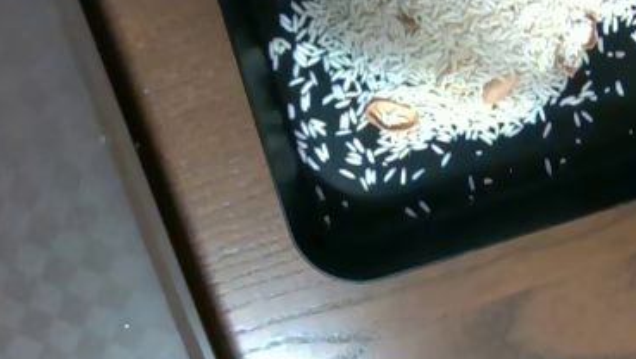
Input: Measure the straight-line distance from the point at (50, 283) to the black tray at (371, 256). Answer in centimeters.
Output: 13.3 cm
Input: What distance separates the black tray at (371, 256) from the camera, in centimeters?
Output: 22.5 cm
Input: The point at (540, 263) is how far from the camera, in centimeters?
Output: 23.6 cm
Input: In this picture, how far from the camera is the rice at (474, 25), in centimeters?
Output: 22.1 cm
Input: What is the distance between the camera and the point at (450, 354), in centimeters?
Output: 23.8 cm
Input: What depth does the camera see the point at (233, 347) at, in centimeters?
Output: 23.9 cm
Input: What's the depth to the point at (214, 192), in centimeters?
Output: 23.5 cm
